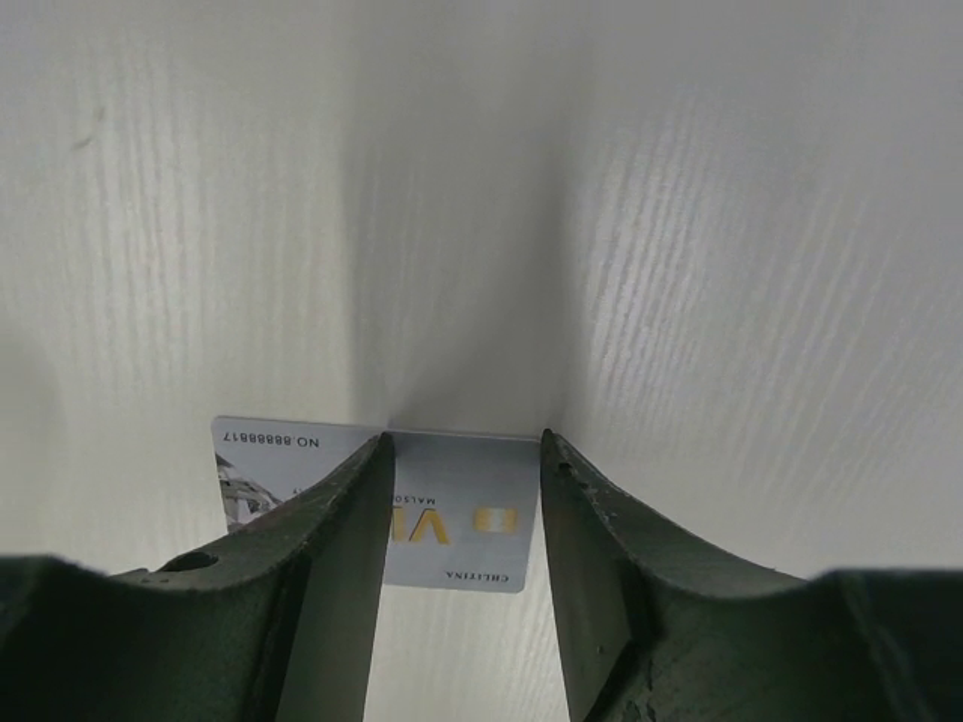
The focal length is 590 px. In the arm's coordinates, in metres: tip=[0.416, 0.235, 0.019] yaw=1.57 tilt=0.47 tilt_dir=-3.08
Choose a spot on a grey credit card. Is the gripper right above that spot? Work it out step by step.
Grey credit card: pixel (467, 489)
Going straight down, the gripper lands at: (466, 446)
Gap right in the image ≈ 0.000 m
Gap up in the image ≈ -0.013 m
Image right, in the arm's axes = (cos(yaw), sin(yaw)) = (cos(1.57), sin(1.57)) = (0.001, 1.000)
Image up, in the arm's axes = (-sin(yaw), cos(yaw)) = (-1.000, 0.001)
Move = gap right · image right + gap up · image up = 0.000 · (0.001, 1.000) + (-0.013) · (-1.000, 0.001) = (0.013, 0.000) m
Goal = tip + move = (0.416, 0.235) + (0.013, 0.000) = (0.429, 0.235) m
Length of the move = √(0.013² + 0.000²) = 0.013 m
Lined up (within 0.02 m)? 0.013 < 0.02, so yes
